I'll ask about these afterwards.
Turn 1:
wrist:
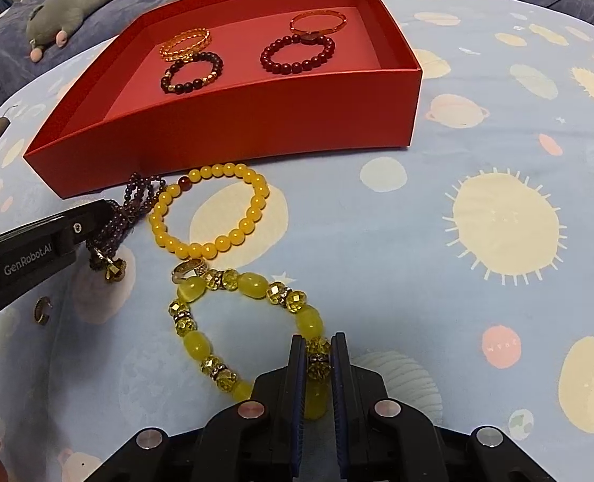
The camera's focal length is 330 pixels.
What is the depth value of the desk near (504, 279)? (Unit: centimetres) Depth: 12.5 centimetres.
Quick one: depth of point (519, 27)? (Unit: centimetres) I'd say 24.9 centimetres.
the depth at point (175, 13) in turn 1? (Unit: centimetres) 28.4 centimetres or so.
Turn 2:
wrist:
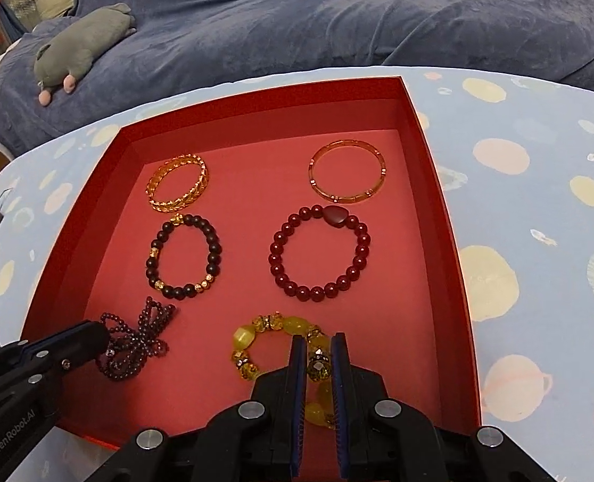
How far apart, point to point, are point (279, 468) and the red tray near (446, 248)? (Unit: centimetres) approx 11.1 centimetres
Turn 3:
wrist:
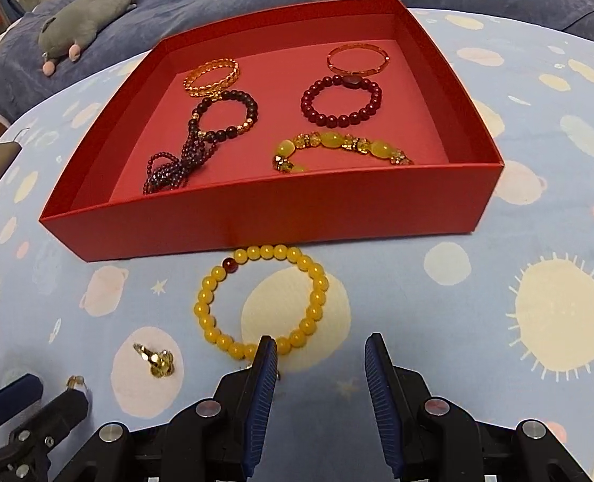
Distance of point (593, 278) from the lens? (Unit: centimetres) Its depth is about 12.3 centimetres.
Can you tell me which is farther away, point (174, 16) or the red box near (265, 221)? Probably point (174, 16).
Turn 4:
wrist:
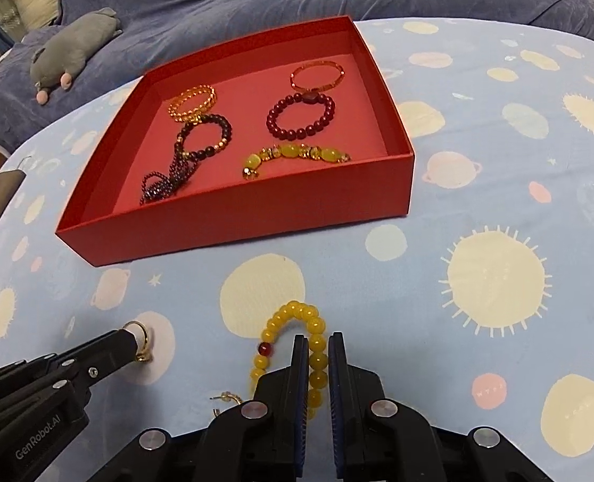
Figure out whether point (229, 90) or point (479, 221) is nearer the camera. point (479, 221)
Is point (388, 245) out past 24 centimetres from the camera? nope
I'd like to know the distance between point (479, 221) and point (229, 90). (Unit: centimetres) Somewhere around 28.3 centimetres.
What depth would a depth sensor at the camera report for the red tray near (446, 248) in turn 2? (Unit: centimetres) Roughly 13.3 centimetres.
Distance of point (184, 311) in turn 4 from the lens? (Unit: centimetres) 19.3 centimetres, roughly.
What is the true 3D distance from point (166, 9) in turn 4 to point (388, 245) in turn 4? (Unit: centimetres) About 134.5 centimetres.
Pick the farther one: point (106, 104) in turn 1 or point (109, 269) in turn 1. Point (106, 104) in turn 1 sits farther back.
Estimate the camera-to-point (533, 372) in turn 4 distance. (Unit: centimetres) About 12.5 centimetres from the camera.
